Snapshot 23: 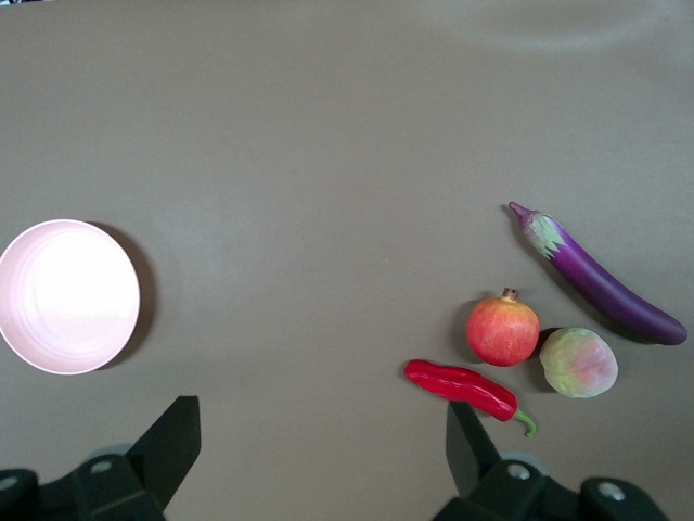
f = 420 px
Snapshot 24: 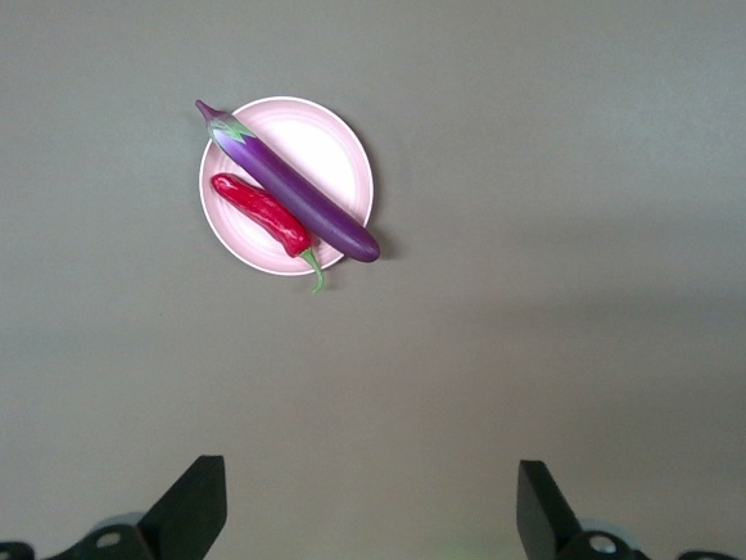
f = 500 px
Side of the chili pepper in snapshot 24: left.
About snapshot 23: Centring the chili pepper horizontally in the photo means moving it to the left.
